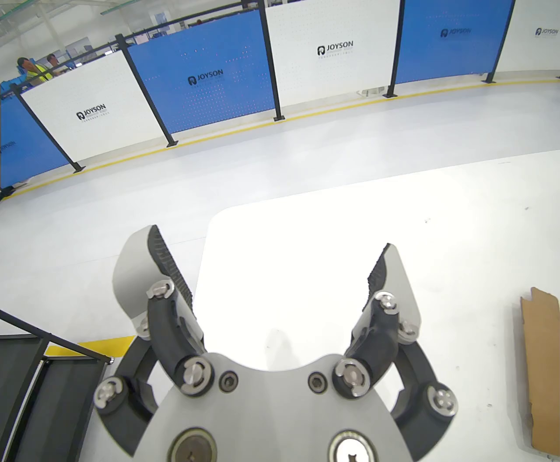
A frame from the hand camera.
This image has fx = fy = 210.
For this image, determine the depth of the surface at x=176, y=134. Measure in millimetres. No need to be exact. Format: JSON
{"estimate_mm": 2363}
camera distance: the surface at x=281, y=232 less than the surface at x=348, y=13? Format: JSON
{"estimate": true}
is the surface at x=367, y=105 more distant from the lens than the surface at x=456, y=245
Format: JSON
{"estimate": true}
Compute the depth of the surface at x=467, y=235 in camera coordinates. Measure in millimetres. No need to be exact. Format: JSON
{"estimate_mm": 305}
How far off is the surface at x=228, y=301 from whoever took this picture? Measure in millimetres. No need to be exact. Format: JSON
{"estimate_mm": 305}
